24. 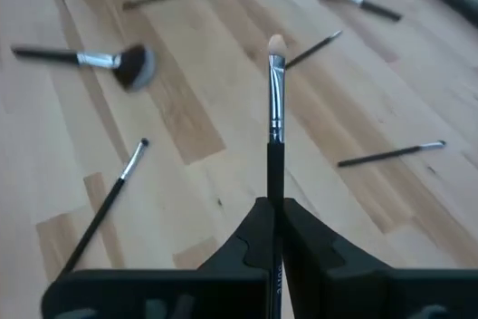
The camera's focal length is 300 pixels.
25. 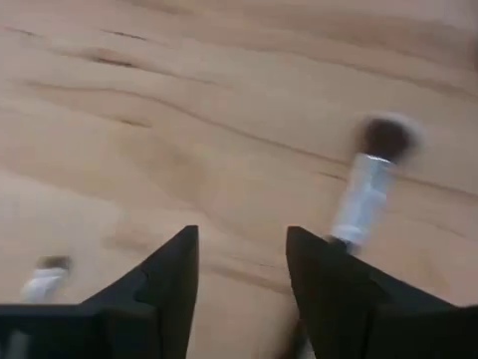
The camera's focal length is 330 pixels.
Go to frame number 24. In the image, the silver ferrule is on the left.
